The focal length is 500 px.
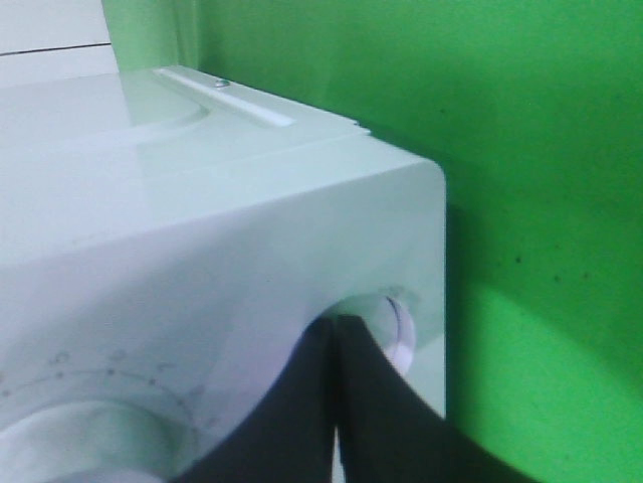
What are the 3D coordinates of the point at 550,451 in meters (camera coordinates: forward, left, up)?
(0.127, -0.057, -0.057)

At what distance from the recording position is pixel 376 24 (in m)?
0.157

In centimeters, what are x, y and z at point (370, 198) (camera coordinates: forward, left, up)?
(11.3, -1.1, 0.5)

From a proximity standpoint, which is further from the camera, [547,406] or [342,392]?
[547,406]

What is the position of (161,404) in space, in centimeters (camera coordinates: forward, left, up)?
(10.0, 3.2, -3.6)

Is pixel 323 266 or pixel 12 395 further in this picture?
pixel 323 266

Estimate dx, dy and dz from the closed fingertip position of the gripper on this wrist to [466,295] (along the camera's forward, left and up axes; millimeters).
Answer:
(22, -41, 11)

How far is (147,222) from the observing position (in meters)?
0.094

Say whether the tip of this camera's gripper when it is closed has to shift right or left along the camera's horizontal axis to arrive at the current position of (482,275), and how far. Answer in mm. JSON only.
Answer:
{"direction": "right", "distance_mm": 43}

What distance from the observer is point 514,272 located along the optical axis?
0.410 feet

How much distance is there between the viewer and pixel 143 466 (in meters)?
0.087

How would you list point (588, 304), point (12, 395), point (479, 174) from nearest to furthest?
1. point (12, 395)
2. point (588, 304)
3. point (479, 174)

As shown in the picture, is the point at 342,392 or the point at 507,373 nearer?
the point at 342,392

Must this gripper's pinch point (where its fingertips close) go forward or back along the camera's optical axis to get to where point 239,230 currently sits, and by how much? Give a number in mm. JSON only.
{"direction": "back", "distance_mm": 21}

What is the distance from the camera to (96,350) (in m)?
0.092

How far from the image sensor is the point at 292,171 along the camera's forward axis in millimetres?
117

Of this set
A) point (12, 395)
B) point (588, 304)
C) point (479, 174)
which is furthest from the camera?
point (479, 174)

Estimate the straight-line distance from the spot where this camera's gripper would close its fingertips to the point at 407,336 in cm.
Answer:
2.2

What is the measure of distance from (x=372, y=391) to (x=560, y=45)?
0.079 meters

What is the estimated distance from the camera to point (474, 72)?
0.127 m

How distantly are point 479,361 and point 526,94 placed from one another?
75mm

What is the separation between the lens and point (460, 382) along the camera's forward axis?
0.501 ft

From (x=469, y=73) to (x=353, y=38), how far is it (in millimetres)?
54

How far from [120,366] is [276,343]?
0.104 feet

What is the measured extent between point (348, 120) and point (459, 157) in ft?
0.147

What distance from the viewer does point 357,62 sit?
6.66 inches
